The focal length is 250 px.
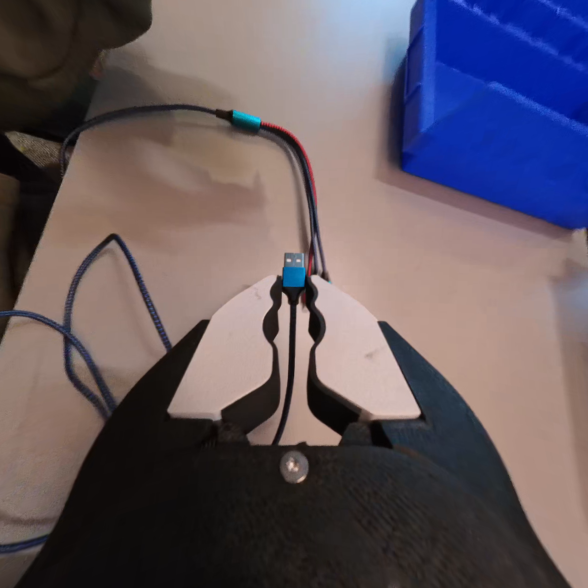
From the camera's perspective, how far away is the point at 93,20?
14.9 cm

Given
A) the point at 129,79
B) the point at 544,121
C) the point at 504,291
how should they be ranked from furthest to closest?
the point at 504,291
the point at 129,79
the point at 544,121

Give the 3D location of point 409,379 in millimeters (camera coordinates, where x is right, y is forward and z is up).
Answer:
(34, 72, -25)

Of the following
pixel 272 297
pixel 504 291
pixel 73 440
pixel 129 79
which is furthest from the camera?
pixel 504 291

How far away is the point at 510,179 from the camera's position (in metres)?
0.26

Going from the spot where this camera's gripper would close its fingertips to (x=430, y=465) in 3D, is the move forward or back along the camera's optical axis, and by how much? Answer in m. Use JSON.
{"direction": "back", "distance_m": 0.091}

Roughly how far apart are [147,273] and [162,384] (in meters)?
0.15

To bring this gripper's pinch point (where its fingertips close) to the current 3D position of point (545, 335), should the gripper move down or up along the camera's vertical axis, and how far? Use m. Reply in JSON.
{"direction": "down", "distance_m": 0.054}

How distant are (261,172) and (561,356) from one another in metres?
0.38

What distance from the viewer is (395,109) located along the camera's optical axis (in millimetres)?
291

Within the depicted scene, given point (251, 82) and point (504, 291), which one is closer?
point (251, 82)

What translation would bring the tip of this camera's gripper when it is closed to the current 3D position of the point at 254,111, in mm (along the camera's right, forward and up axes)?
(-39, 98, 171)

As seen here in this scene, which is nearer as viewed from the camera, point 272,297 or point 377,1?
point 272,297

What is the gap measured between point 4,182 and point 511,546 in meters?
0.31

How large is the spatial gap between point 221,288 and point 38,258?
126mm

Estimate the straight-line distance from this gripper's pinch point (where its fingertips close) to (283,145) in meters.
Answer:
0.17

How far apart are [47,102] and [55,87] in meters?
0.02

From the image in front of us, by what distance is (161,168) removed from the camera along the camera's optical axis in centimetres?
20.9

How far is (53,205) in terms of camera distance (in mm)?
183

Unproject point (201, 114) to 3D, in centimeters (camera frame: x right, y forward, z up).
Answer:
(-8.6, 22.8, 16.6)

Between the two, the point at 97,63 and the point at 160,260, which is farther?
the point at 97,63

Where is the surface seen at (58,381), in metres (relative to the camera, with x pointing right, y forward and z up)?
(-0.156, 0.163, -0.058)

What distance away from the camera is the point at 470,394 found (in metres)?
0.24

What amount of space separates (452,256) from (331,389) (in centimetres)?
26.6

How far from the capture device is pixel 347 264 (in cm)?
23.5

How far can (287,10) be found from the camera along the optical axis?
279mm

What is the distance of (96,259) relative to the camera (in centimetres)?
18.3
